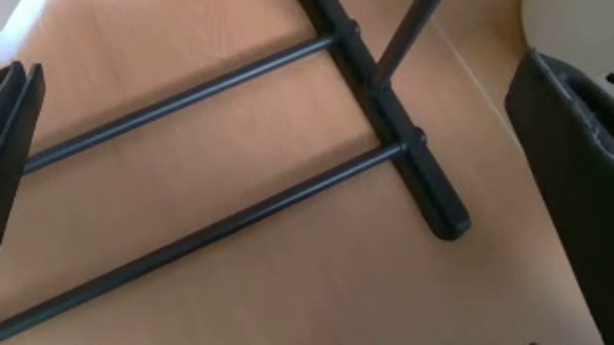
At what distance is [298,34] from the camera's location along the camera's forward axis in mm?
870

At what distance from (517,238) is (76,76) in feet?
1.910

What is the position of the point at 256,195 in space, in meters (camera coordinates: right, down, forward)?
(-0.063, 0.026, 0.790)

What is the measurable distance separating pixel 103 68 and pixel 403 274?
0.450m

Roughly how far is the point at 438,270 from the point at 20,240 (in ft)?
1.598

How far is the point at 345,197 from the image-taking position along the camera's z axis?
807 millimetres

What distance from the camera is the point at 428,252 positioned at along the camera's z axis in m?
0.802

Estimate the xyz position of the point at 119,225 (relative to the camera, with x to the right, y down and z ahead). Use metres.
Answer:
(-0.221, 0.061, 0.753)

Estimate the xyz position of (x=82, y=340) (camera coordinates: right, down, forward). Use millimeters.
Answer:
(-248, 183, 709)

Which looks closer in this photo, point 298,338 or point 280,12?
point 298,338

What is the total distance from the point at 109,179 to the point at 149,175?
0.048 m

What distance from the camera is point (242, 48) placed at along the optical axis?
852mm

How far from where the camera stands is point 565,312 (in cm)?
80.6

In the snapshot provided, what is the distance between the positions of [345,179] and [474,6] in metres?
0.324

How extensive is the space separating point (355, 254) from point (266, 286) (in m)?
0.112

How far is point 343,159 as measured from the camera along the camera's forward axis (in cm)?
82.1

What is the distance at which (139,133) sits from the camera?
79.3 centimetres

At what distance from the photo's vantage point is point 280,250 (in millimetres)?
775

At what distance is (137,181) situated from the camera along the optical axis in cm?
77.3
